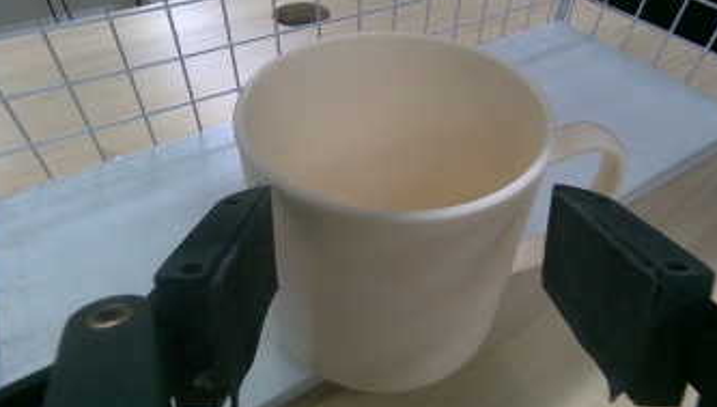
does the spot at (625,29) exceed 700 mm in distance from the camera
No
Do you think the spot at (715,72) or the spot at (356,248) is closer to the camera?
The spot at (356,248)
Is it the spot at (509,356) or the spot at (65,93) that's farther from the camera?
The spot at (65,93)
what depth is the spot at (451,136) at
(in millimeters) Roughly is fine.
167 mm
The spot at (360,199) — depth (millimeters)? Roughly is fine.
188 mm
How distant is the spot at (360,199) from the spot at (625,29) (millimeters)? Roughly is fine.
331 mm
